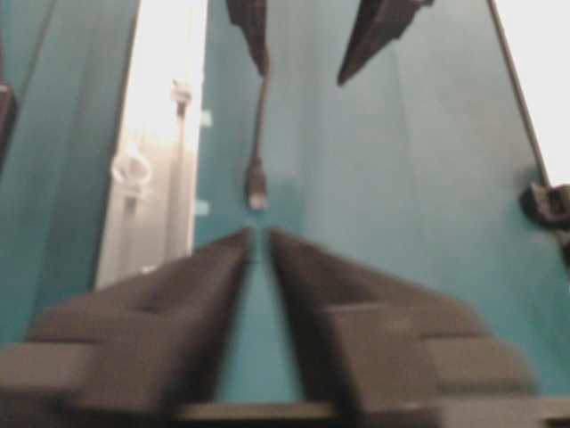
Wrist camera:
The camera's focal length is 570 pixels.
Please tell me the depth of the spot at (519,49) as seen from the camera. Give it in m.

approximately 0.629m

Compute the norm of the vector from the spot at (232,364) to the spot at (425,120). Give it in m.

approximately 0.301m

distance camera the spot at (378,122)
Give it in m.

approximately 0.528m

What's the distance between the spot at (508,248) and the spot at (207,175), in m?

approximately 0.260m

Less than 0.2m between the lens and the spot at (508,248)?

no

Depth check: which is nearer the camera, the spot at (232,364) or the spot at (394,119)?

the spot at (232,364)

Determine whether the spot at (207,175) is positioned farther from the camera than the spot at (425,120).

no

